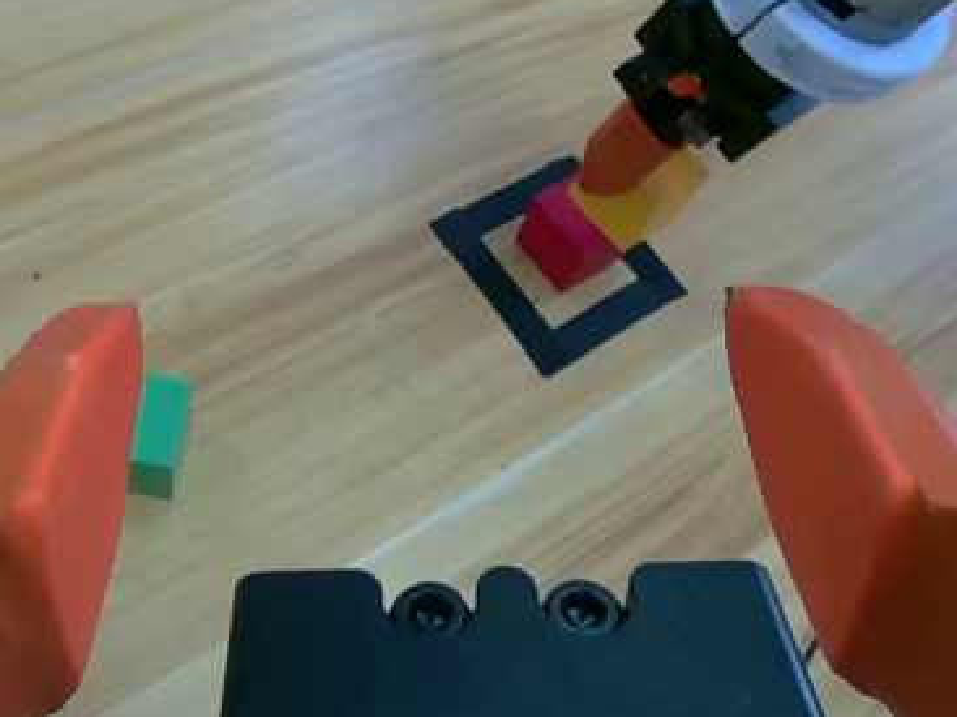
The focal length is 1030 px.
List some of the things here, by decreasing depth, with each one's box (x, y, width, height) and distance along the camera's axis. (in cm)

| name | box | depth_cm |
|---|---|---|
| black square frame | [430, 156, 256, 222] | 54.4 |
| red cube | [516, 180, 105, 112] | 51.3 |
| green block | [130, 373, 63, 125] | 42.3 |

